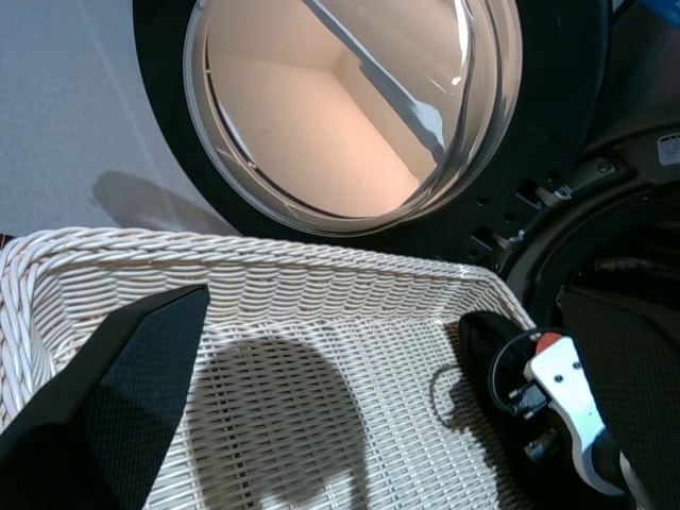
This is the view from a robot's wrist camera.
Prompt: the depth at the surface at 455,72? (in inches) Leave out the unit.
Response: 13.1

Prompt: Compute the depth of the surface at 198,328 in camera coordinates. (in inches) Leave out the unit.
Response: 3.9

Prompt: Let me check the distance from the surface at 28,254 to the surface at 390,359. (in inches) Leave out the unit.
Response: 10.9

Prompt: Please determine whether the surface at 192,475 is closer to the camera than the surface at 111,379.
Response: Nope.

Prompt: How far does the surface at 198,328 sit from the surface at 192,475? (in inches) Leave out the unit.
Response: 6.4

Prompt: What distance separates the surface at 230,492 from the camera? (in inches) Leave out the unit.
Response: 9.0

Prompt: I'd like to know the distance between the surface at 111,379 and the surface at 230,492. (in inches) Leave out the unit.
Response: 7.7

